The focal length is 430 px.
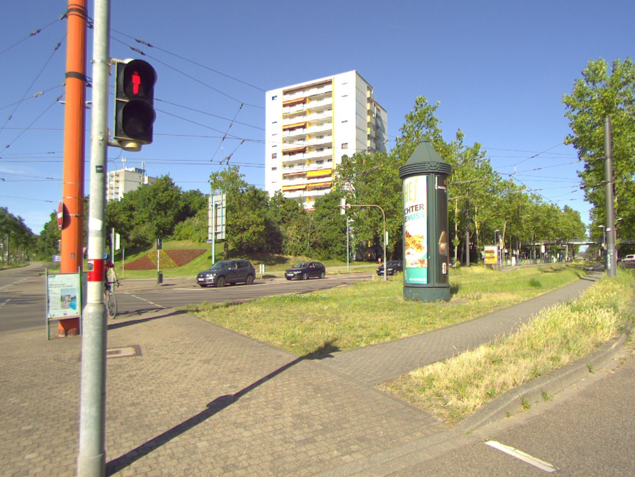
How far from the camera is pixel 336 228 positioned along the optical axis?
222 ft

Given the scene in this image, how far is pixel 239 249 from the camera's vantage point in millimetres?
56074

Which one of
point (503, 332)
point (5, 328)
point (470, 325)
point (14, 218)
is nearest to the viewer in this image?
point (503, 332)

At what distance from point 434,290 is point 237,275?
53.7ft

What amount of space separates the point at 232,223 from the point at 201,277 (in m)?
26.0

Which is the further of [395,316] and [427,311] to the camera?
[427,311]

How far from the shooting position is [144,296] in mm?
17718

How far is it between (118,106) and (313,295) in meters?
13.9

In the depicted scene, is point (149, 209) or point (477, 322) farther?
point (149, 209)

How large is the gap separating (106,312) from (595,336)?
11.5 metres

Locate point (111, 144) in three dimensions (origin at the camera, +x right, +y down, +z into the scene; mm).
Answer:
(-1473, -646, 3000)

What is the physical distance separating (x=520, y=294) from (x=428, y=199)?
463 centimetres

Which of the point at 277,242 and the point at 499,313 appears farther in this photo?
the point at 277,242

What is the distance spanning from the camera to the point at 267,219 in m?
57.7

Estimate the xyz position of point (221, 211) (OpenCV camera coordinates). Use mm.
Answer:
(-7250, -1918, 31788)

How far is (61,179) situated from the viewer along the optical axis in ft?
29.0

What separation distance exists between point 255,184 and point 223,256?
2216cm

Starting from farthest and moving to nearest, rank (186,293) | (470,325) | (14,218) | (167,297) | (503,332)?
(14,218), (186,293), (167,297), (470,325), (503,332)

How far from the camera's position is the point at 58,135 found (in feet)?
28.7

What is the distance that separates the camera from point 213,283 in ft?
86.7

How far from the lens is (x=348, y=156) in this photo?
7650cm

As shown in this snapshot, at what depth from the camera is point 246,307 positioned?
1269cm

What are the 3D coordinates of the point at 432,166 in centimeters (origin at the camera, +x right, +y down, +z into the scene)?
(372, -225, 1406)
